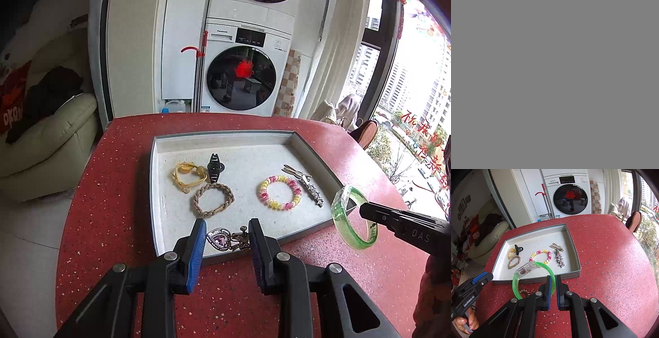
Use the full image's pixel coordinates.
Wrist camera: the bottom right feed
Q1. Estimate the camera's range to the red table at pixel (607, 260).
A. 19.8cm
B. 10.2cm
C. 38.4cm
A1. A. 19.8cm

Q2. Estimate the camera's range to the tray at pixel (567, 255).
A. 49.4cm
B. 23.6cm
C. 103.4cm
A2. B. 23.6cm

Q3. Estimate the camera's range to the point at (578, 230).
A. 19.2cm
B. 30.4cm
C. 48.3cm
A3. B. 30.4cm

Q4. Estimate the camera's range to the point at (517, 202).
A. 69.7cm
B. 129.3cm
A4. A. 69.7cm

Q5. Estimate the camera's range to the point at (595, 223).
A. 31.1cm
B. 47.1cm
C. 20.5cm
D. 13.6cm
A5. A. 31.1cm

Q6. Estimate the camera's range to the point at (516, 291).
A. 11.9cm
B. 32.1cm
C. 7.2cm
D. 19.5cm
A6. A. 11.9cm

